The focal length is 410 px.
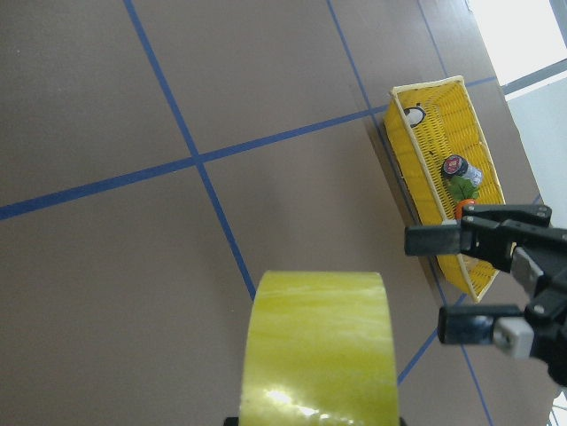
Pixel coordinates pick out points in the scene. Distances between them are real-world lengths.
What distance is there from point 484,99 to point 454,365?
777mm

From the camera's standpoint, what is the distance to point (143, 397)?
368 millimetres

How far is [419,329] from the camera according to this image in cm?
68.4

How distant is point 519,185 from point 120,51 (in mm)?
1156

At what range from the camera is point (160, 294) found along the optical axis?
1.313ft

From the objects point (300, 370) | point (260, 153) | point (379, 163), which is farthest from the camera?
point (379, 163)

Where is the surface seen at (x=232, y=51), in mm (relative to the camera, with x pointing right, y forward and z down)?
(-67, 540, -215)

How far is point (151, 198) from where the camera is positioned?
0.417m

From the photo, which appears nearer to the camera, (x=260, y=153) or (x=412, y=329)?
(x=260, y=153)

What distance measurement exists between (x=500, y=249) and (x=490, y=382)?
2.097 ft

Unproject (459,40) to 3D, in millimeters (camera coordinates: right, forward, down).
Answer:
(487, 1138, -483)

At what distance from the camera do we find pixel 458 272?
2.400ft

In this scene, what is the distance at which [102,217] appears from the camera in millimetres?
380

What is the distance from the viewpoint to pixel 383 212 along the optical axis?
0.691 meters

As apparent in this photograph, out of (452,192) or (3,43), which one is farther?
(452,192)

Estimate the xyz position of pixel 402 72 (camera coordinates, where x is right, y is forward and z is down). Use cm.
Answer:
(24.8, 85.8, -29.7)

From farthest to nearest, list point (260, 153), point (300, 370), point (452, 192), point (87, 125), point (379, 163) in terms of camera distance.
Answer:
point (452, 192), point (379, 163), point (260, 153), point (87, 125), point (300, 370)

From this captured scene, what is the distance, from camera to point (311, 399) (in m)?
0.127

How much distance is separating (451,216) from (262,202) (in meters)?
0.476

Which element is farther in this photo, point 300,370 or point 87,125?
point 87,125

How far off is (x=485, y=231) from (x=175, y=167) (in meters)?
0.307

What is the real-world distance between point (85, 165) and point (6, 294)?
12.8 centimetres

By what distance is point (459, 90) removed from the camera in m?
0.867
